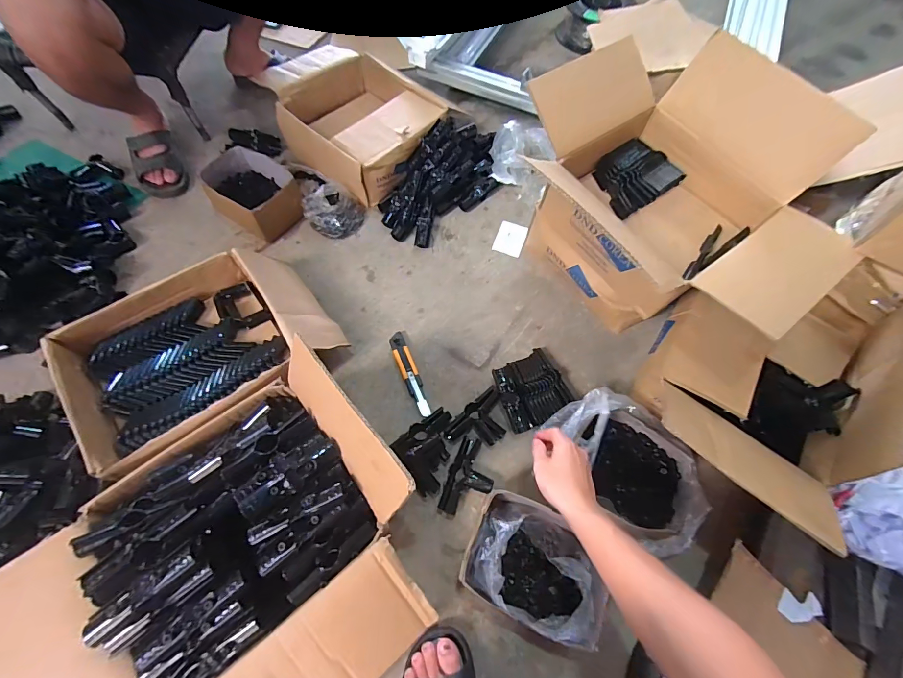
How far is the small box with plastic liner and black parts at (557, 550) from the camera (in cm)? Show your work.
Edges: (466, 548), (607, 604)
Real size parallel to the image plane ~ 23.0 cm
Size in pixels = sqrt((607 - 466)**2 + (604 - 548)**2) = 152 px
Focal length ~ 390 px
Distance = focal length * real size / size in pixels = 390 * 23.0 / 152 = 59.0 cm
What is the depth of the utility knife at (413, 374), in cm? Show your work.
Edges: (395, 333), (426, 417)
Real size parallel to the image plane ~ 18.2 cm
Size in pixels = sqrt((426 - 395)**2 + (417 - 333)**2) = 90 px
Distance = focal length * real size / size in pixels = 390 * 18.2 / 90 = 78.9 cm
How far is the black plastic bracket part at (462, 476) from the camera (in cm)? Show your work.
Edges: (478, 438), (452, 517)
Real size parallel to the image plane ~ 14.8 cm
Size in pixels = sqrt((478 - 452)**2 + (517 - 438)**2) = 83 px
Distance = focal length * real size / size in pixels = 390 * 14.8 / 83 = 69.5 cm
